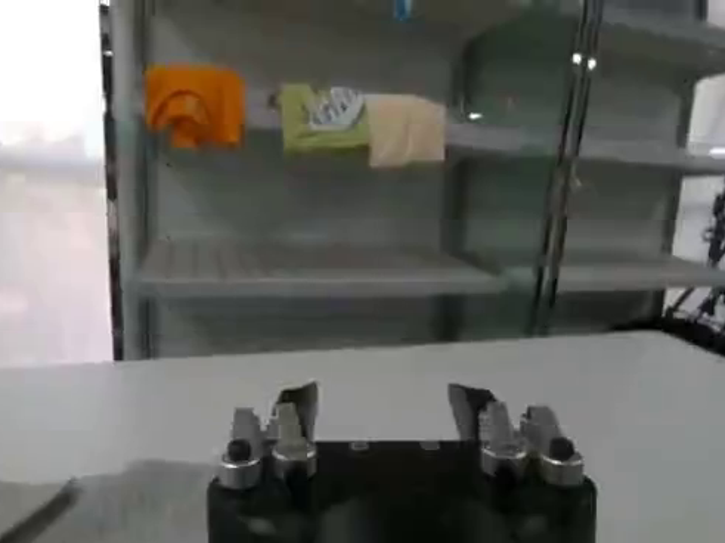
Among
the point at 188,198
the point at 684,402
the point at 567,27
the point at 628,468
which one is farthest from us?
the point at 188,198

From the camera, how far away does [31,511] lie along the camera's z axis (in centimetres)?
29.1

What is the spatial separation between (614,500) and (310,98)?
3.010ft

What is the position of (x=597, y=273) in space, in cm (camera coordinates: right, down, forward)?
(71.0, 0.7, 148.0)

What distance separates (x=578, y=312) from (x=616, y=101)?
77.1cm

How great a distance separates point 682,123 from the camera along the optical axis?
6.094 ft

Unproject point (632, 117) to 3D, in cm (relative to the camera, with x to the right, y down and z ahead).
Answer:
(97.6, -55.8, 177.0)

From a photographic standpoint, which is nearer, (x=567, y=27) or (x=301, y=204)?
(x=567, y=27)

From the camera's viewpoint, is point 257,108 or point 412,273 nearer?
point 257,108

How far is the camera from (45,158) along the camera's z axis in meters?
1.424

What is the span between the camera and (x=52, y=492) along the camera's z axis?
30.9 centimetres

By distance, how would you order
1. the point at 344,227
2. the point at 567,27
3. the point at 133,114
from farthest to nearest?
the point at 344,227 > the point at 567,27 > the point at 133,114

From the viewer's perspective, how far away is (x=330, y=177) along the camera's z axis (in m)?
1.469

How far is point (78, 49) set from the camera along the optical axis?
138.8 centimetres

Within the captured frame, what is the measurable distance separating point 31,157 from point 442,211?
1.259 metres

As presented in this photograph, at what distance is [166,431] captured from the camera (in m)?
0.386

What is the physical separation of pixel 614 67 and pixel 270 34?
1139 mm

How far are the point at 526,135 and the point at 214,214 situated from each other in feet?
2.850

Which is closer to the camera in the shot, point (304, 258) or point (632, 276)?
point (304, 258)

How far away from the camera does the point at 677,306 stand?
2.066 meters

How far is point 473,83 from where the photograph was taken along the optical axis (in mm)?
1489

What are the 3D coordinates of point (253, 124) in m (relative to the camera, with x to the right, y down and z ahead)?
(-0.229, -0.306, 1.015)

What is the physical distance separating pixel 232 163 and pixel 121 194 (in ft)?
1.741
